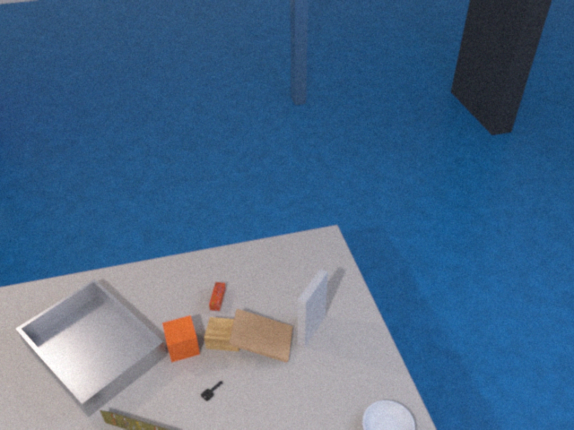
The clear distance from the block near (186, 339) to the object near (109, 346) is 6 millimetres.
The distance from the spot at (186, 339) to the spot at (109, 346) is 176 millimetres.
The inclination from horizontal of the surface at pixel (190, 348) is 90 deg.
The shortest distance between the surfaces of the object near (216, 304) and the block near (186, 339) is 64 millimetres.
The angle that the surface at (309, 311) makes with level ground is 90 deg.
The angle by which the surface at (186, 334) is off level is 1 deg.
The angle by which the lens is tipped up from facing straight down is 48 deg.
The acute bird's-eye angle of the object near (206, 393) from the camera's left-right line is 47 deg.
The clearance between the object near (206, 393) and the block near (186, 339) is 77 millimetres.
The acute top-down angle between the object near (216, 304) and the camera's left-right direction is 83 deg.
